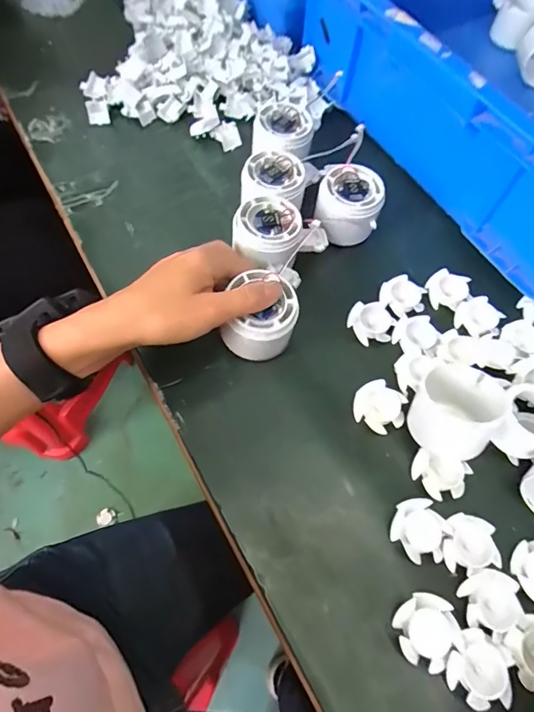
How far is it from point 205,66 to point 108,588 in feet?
1.926

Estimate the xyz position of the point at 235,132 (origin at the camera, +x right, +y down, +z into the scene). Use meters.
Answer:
(-0.035, -0.248, 0.479)

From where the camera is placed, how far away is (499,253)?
0.404 metres

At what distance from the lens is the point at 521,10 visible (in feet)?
1.793

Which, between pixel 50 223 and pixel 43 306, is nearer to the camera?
pixel 43 306

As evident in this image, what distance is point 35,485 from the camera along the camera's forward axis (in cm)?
98.3

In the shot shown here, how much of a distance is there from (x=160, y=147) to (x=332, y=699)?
506 millimetres

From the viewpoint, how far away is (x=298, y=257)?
40.3 cm

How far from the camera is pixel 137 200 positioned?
436 millimetres

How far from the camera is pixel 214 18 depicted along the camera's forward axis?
0.499 meters

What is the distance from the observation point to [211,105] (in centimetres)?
48.5

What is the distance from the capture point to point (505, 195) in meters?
0.377

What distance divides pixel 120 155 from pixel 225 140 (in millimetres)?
112

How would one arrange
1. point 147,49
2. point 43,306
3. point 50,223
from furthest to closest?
point 50,223
point 147,49
point 43,306

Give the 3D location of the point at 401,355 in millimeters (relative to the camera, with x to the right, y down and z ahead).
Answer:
(116, -1, 371)

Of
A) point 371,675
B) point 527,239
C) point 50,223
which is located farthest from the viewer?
point 50,223

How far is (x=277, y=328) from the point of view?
32.0 centimetres

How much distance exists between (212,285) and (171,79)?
323mm

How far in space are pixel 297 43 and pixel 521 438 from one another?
501 millimetres

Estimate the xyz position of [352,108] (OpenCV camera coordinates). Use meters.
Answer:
(0.100, -0.291, 0.506)

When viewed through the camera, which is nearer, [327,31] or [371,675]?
[371,675]

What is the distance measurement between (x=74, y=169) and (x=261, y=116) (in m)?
0.201
